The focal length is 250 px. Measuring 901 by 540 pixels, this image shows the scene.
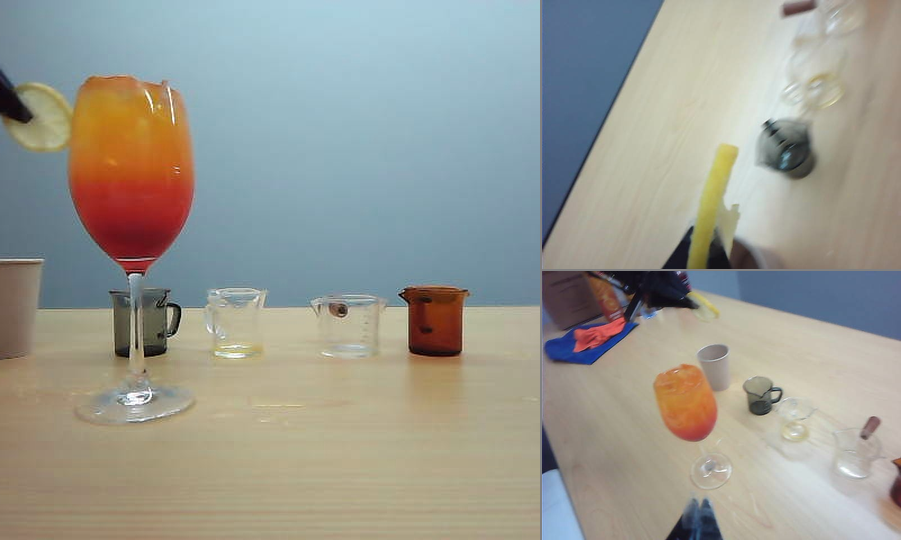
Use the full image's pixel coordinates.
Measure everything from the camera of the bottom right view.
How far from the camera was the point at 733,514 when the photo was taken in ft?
1.27

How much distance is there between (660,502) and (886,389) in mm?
493

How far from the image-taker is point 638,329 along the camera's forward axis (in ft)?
3.27

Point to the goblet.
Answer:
(687, 405)

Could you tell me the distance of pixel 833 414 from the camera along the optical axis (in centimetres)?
50.5

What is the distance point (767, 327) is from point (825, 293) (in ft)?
2.92

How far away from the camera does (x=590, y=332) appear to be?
35.93 inches

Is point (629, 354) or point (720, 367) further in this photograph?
point (629, 354)

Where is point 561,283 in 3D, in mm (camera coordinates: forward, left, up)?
(999, 642, 478)

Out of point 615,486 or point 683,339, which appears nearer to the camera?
point 615,486

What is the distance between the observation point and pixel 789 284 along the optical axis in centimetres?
164.8

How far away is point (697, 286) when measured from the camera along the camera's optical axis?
1.80 metres

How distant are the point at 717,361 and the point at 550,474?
40.6 centimetres

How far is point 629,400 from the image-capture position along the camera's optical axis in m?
0.65

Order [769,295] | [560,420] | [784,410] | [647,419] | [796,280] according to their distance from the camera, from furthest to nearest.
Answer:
[769,295] → [796,280] → [560,420] → [647,419] → [784,410]

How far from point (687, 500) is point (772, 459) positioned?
15.9cm

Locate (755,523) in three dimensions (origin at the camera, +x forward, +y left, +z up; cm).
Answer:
(37.2, -4.5, -17.2)

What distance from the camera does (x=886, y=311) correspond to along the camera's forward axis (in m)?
1.30
